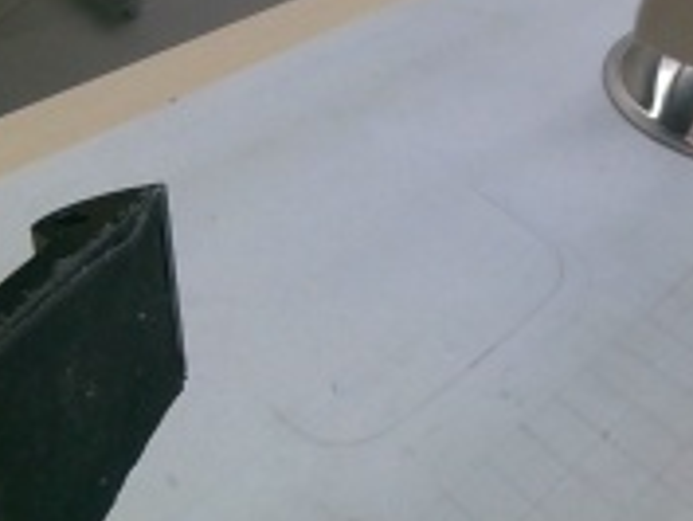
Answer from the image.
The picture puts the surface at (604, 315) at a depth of 35.0 centimetres.
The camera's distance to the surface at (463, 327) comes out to 35.0 centimetres.
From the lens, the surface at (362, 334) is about 34.9 centimetres away.
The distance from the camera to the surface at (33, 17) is 179.2 centimetres.
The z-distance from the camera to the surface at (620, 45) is 48.7 centimetres.
